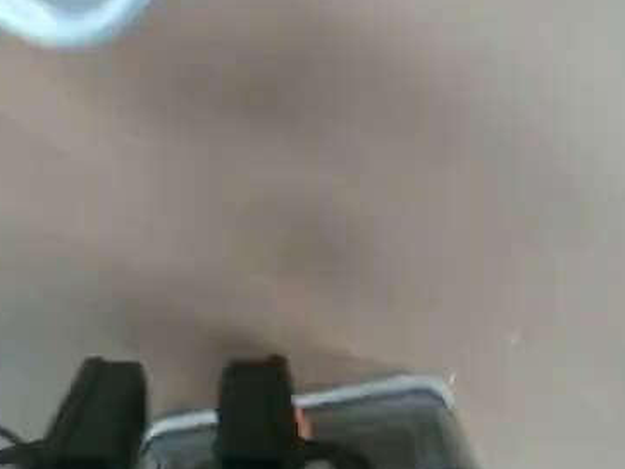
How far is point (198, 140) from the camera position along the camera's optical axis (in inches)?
8.57

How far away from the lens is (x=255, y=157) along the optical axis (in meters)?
0.22

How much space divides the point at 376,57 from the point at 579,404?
17.5 centimetres

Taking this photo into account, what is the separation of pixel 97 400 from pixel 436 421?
0.17 metres

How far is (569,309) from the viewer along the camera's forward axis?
26.8cm

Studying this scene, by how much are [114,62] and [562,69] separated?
14.1cm

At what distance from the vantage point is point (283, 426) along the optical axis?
11.9cm

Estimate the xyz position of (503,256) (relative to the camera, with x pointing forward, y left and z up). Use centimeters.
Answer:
(25.2, -6.8, -0.7)

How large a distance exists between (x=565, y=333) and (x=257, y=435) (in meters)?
0.19

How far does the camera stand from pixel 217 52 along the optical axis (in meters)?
0.20

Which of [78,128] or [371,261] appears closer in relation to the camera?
[78,128]

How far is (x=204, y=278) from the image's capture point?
0.809 feet

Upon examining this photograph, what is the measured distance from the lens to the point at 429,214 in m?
0.24

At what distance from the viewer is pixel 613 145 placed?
0.764ft

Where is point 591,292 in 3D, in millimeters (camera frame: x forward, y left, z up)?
(264, -102, -21)

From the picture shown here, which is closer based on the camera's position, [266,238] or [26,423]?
[266,238]

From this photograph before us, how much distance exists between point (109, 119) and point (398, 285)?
0.12 meters

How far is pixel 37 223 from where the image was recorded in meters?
0.23

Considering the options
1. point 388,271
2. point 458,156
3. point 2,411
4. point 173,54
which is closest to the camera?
point 173,54

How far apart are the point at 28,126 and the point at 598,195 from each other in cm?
19.6

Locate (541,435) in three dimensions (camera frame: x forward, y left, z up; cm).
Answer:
(30.2, -9.5, -8.4)

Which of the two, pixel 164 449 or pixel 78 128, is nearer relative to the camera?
pixel 78 128

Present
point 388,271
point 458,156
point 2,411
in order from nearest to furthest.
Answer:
point 458,156
point 388,271
point 2,411
